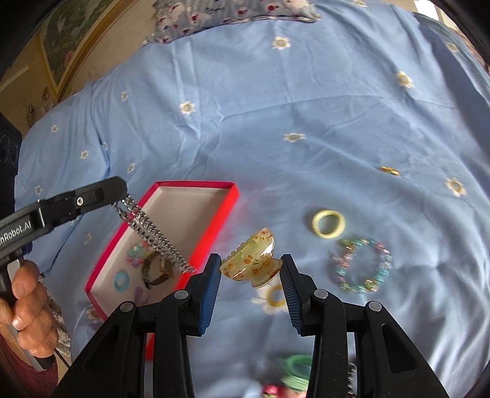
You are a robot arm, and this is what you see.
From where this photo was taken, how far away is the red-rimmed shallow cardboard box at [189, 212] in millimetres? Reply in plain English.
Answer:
The photo places the red-rimmed shallow cardboard box at [189, 212] at a depth of 318 mm.
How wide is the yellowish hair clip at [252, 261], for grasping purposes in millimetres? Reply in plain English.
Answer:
Side to side, the width of the yellowish hair clip at [252, 261] is about 34 mm.
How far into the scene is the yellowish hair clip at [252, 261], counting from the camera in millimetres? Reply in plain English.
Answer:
The distance from the camera to the yellowish hair clip at [252, 261] is 117 mm.
